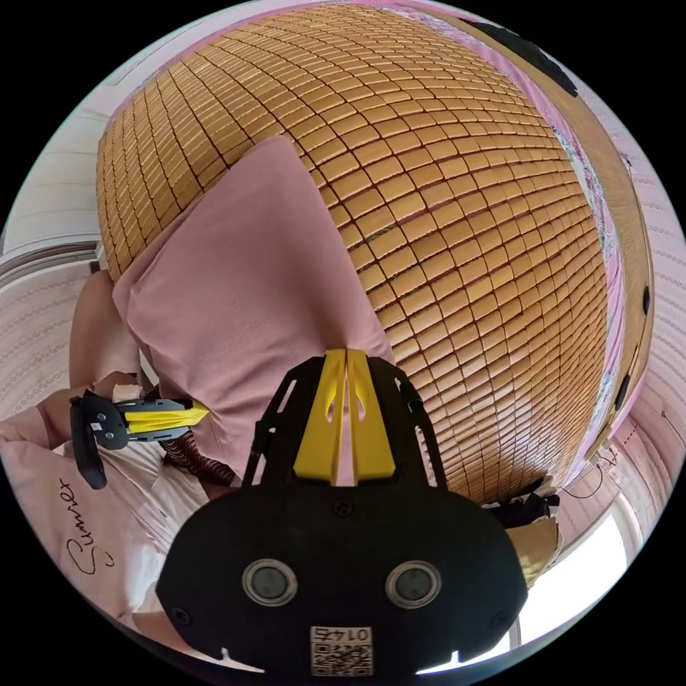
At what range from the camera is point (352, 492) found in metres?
0.048

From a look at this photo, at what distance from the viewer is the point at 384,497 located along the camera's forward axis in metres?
0.046
